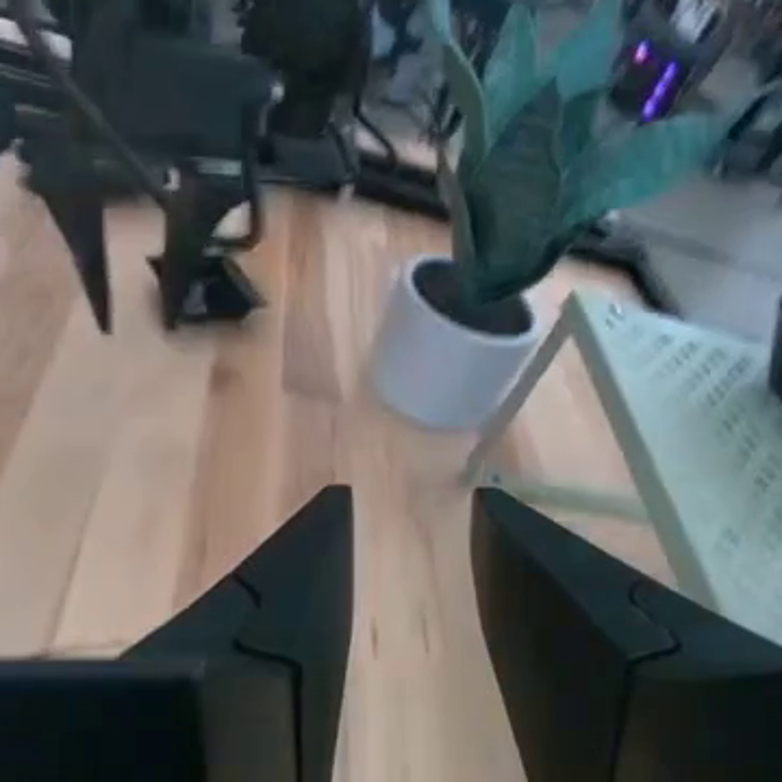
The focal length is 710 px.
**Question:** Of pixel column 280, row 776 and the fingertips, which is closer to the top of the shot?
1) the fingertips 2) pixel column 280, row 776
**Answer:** 1) the fingertips

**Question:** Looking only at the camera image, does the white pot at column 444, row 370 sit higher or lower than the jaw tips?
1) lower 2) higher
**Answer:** 2) higher

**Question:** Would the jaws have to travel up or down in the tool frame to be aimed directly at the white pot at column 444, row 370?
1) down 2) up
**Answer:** 1) down

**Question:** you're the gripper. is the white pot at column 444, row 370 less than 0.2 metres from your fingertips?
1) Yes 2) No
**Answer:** 2) No

